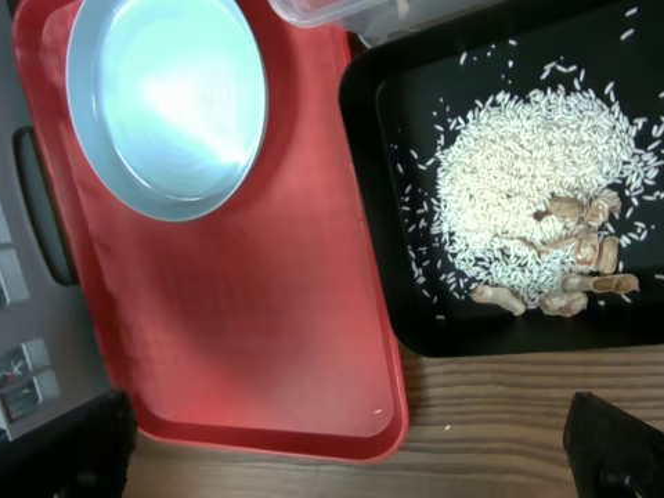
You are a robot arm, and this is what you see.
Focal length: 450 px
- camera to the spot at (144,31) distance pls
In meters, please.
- 0.342 meters from the camera.
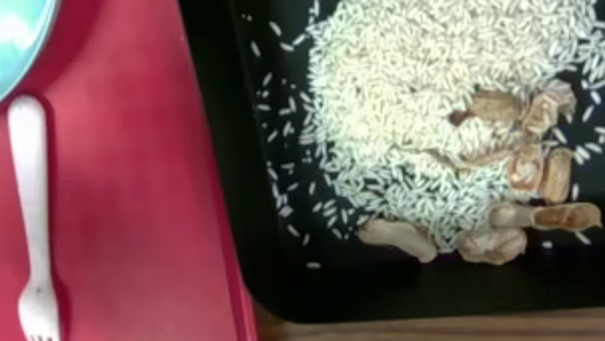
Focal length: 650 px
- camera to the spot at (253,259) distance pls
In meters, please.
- 0.293 meters from the camera.
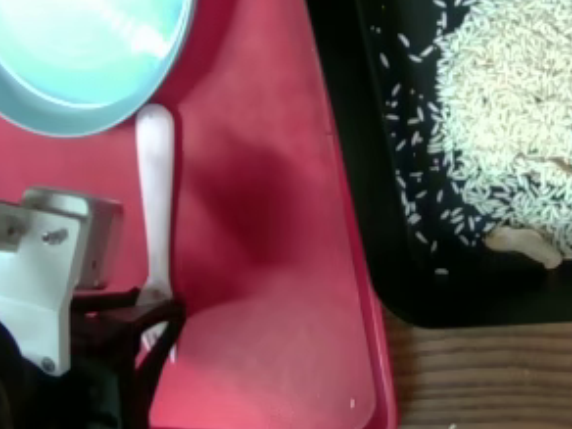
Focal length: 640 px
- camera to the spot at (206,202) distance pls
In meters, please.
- 0.353 meters from the camera.
